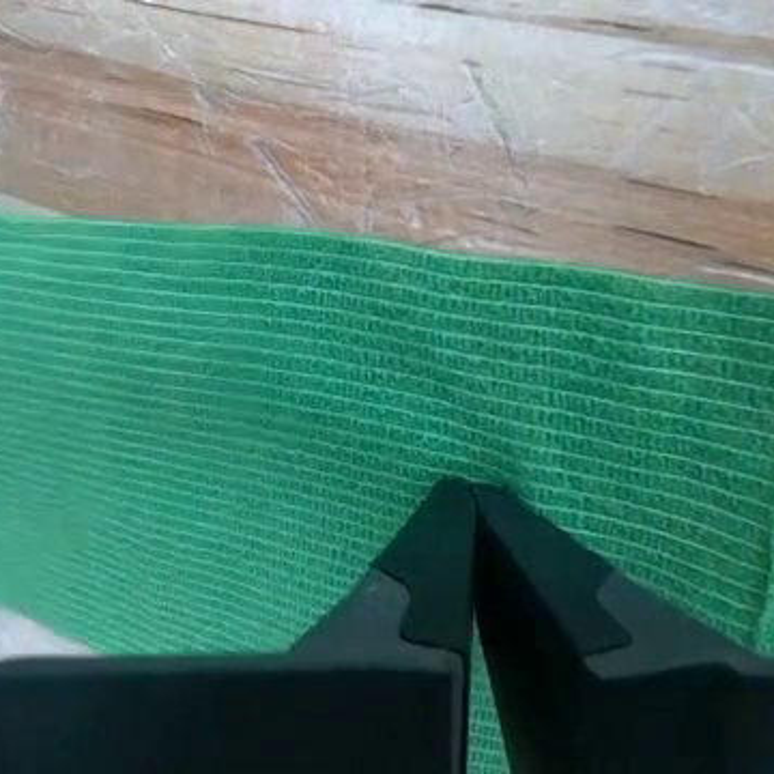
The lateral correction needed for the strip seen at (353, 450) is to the left.
